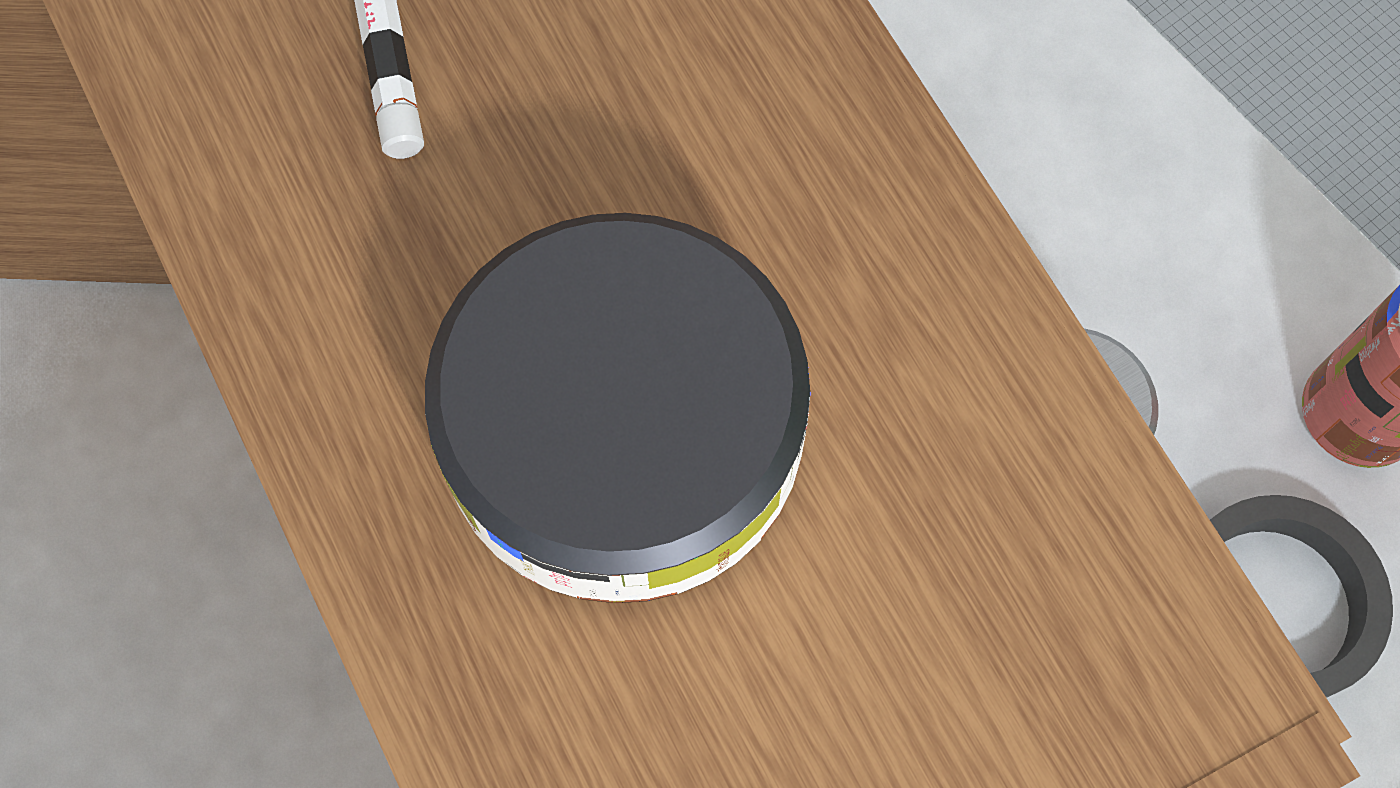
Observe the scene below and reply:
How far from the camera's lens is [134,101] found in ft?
1.372

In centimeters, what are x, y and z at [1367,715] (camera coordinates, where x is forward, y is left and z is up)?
(78.5, -32.2, -15.5)

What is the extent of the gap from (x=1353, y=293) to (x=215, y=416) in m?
0.600

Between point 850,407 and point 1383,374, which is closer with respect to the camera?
point 850,407

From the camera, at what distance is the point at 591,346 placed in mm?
357

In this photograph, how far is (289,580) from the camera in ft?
2.652

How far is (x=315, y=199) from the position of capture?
0.408 metres

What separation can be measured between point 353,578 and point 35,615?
1.636 feet

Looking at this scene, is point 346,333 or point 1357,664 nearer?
point 346,333

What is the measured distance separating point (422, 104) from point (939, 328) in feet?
0.472

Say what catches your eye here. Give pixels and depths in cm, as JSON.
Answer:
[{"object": "can", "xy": [618, 406], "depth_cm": 35.2}]

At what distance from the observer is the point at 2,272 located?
2.801 ft

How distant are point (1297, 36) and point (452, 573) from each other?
1740mm

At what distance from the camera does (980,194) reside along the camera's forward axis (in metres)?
0.409

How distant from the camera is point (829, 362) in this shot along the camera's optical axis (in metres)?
0.393

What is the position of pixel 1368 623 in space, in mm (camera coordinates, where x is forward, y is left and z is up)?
(776, -319, -110)

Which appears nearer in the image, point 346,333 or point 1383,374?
point 346,333

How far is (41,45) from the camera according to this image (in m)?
0.641
